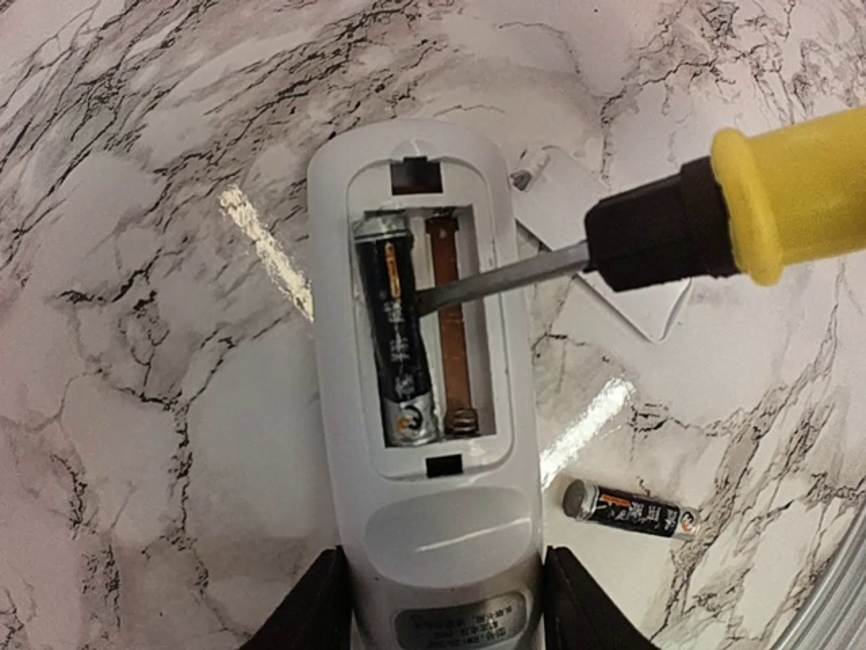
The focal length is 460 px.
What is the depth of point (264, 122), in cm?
10.2
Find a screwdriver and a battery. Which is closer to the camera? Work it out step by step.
Screwdriver: pixel (774, 199), depth ≈ 3.7 cm
Battery: pixel (383, 236), depth ≈ 8.5 cm
Comparison: 3.7 < 8.5
Closer to the camera: screwdriver
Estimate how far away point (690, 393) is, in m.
0.118
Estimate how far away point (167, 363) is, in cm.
9.3
